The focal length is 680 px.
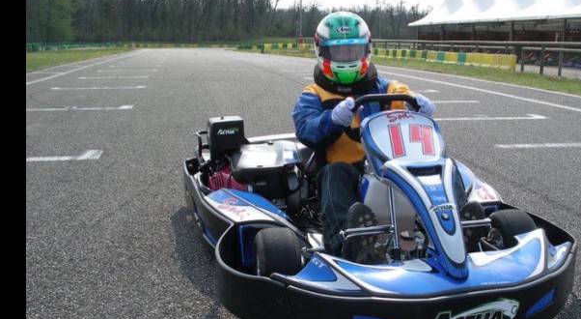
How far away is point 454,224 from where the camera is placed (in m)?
2.66

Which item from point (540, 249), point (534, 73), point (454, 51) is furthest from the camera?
point (454, 51)

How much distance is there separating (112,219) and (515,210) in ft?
8.57

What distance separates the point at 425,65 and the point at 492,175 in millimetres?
18101

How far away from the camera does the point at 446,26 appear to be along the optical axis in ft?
140

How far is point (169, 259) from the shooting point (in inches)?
148

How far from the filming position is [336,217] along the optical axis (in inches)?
131

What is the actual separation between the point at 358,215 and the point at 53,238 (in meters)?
2.08

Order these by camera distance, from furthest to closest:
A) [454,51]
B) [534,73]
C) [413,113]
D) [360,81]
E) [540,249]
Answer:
[454,51]
[534,73]
[360,81]
[413,113]
[540,249]

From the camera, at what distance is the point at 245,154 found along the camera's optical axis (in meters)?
4.27

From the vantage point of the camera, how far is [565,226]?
13.5ft

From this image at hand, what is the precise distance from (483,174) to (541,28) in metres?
29.2

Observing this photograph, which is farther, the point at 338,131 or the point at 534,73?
the point at 534,73

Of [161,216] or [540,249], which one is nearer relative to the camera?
[540,249]

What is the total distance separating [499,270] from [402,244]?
0.61 metres

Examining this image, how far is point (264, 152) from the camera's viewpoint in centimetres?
426

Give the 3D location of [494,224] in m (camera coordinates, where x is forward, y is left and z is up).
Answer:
(3.13, -0.95, -0.30)

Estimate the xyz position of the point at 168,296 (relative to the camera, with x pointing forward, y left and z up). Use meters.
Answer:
(3.22, 0.57, -0.64)

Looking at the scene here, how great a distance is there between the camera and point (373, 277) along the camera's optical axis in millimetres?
2502

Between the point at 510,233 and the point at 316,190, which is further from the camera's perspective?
the point at 316,190

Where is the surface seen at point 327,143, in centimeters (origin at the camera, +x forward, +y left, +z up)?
(383, -21, 9)

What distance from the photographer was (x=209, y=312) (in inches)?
119

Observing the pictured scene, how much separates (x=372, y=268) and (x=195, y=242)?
1706 millimetres
